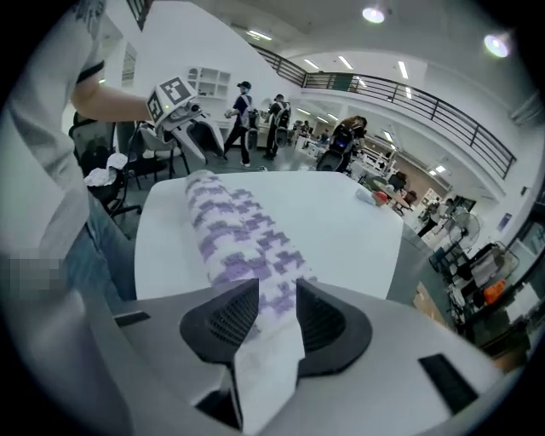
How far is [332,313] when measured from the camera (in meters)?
0.07

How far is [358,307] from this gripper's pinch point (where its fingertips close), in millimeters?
75

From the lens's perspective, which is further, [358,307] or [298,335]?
[298,335]

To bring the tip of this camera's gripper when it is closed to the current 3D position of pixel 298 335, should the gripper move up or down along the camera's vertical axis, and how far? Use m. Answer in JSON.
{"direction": "down", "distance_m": 0.110}

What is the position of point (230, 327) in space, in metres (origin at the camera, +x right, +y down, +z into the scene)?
(-0.028, 0.073, 0.071)

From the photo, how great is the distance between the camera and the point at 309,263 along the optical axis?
9.57 inches

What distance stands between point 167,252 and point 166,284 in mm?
58

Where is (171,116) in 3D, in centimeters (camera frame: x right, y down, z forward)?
(-20.5, -21.5, 18.3)

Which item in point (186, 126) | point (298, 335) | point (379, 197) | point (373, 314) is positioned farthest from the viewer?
point (379, 197)

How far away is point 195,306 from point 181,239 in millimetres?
192

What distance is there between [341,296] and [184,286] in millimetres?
196

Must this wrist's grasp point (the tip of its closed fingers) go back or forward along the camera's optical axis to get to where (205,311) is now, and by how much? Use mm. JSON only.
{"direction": "back", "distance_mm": 51}

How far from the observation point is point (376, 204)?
0.69 metres

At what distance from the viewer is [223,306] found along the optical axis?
0.06 meters

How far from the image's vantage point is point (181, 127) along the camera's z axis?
0.20 m

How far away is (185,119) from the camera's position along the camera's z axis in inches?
8.08

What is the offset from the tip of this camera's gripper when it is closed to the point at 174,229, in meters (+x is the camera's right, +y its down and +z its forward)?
(-0.179, -0.035, 0.111)

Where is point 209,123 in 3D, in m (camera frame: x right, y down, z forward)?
(-0.143, -0.225, 0.245)

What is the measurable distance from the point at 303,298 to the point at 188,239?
214mm

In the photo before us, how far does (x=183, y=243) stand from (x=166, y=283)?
0.255 feet

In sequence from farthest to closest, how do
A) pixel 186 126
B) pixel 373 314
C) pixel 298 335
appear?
pixel 186 126, pixel 298 335, pixel 373 314

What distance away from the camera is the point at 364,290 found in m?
0.22

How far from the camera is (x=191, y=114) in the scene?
211 mm

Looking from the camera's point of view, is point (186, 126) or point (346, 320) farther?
point (186, 126)

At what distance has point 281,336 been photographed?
0.14 metres

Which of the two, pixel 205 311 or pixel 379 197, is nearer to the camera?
pixel 205 311

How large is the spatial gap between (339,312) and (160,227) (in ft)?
0.98
